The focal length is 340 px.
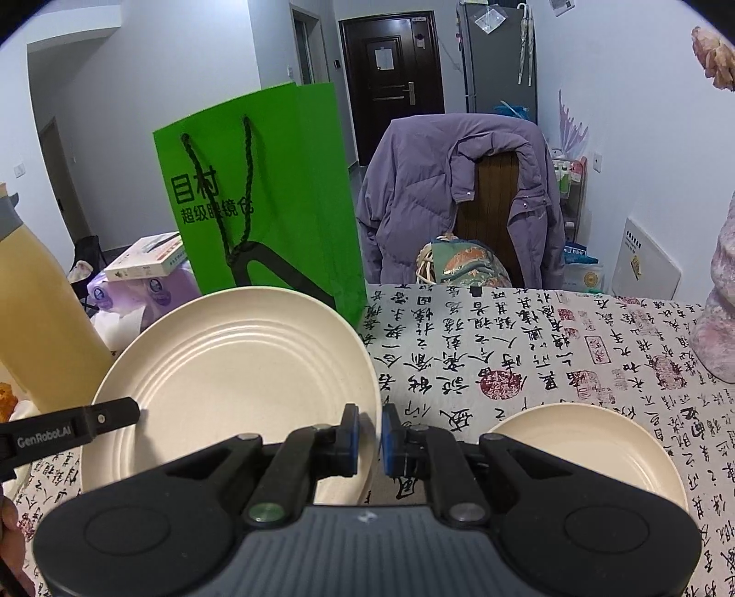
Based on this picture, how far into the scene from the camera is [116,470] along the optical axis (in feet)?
0.462

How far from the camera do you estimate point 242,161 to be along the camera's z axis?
252 millimetres

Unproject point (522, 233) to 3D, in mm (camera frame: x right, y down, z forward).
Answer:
(411, -261, 821)

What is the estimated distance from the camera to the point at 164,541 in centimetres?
3.9

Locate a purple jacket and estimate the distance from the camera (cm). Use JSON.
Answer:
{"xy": [460, 193], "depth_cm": 83.3}

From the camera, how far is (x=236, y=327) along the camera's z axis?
0.199 metres

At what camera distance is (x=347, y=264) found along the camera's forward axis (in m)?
0.352

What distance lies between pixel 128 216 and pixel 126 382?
3710 millimetres

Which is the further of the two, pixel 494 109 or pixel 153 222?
pixel 153 222

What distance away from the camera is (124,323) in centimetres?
40.0

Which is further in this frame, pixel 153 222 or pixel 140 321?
pixel 153 222

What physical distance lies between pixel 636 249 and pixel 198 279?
1326 mm

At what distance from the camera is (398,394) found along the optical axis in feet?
1.026

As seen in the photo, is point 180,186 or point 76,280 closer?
point 180,186

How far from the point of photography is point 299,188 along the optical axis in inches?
10.38

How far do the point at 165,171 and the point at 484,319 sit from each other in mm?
385

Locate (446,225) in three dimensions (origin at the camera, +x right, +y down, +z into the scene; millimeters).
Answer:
(212, -290, 883)

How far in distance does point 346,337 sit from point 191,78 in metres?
2.916
